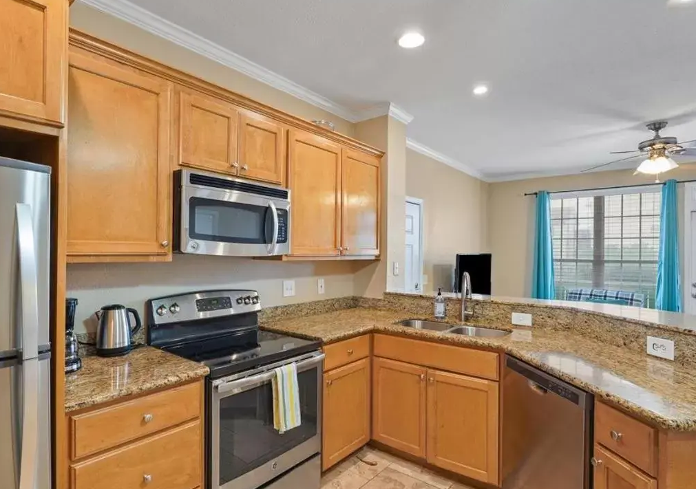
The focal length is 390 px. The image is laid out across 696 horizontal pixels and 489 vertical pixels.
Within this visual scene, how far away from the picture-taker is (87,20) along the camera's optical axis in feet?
6.08

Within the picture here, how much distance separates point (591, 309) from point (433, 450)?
1.31 m

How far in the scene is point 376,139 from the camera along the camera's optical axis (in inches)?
136

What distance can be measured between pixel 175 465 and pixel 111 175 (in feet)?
4.18

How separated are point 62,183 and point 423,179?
413 centimetres

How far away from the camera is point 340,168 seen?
2.95 meters

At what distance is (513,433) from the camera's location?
2117 millimetres

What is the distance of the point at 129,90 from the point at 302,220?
127cm

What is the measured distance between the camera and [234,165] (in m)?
2.15

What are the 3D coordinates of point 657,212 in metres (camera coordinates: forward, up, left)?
(5.64, 0.43, -4.21)

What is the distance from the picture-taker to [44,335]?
1128 mm

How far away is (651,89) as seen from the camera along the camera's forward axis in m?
3.14

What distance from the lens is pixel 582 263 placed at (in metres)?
6.19

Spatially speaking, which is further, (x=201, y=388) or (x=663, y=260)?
(x=663, y=260)

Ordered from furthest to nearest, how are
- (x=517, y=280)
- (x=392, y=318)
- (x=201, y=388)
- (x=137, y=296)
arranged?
(x=517, y=280)
(x=392, y=318)
(x=137, y=296)
(x=201, y=388)

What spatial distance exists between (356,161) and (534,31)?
1391 mm

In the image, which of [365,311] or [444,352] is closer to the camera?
[444,352]

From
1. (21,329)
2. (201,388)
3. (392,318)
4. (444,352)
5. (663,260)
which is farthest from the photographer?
(663,260)

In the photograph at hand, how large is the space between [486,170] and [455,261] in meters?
1.62

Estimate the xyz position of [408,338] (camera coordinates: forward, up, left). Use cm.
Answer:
(254, -62, -39)

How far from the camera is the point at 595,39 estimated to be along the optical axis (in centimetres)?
241

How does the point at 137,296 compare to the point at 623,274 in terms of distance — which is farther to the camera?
the point at 623,274

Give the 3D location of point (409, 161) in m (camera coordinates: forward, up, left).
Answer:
(4.62, 0.97, -0.70)
